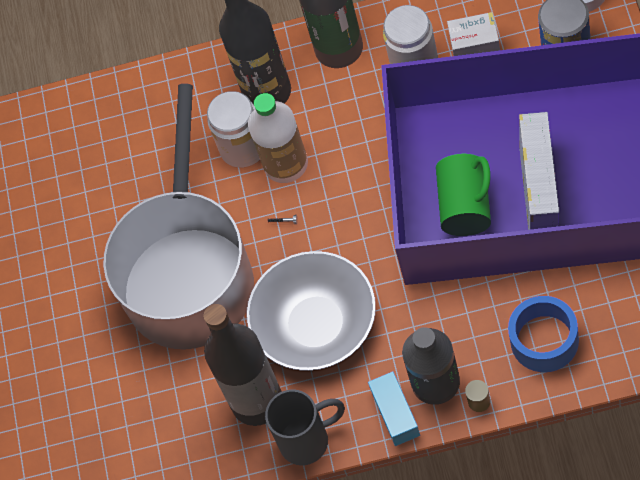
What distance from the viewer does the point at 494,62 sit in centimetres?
295.0

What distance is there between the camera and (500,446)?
371.3 centimetres

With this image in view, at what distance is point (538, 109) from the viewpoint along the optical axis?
3.015 metres

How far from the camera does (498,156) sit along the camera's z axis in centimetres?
299.0

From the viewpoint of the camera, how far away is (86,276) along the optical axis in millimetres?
3010

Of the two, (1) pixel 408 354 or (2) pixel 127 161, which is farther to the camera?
(2) pixel 127 161

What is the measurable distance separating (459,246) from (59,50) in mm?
1660

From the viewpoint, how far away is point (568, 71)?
9.787ft

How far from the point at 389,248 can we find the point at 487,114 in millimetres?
259

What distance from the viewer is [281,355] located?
2.878 m

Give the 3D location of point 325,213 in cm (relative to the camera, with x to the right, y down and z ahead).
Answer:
(0.8, -3.9, 299.5)

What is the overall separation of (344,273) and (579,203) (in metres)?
0.356

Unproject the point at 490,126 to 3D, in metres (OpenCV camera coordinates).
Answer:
(0.254, -0.169, 3.014)

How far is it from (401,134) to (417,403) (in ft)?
1.418

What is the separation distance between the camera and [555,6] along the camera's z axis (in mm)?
2964

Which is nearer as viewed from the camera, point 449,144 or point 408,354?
point 408,354
